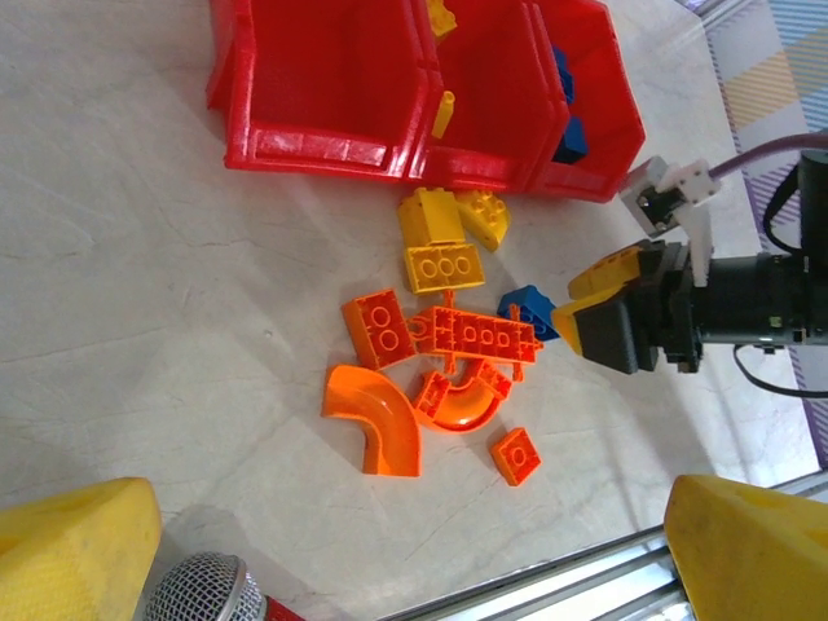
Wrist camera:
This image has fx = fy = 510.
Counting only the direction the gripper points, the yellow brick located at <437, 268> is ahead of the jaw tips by 274 millimeters.
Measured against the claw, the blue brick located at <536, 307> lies right.
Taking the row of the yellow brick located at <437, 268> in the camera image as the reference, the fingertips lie below it.
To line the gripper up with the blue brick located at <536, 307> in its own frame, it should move 102 millimeters right and 99 millimeters down.
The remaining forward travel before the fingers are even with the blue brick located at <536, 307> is 292 millimeters.
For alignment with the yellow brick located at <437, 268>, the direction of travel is right.
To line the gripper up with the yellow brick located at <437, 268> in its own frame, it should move 22 millimeters right and 59 millimeters down.
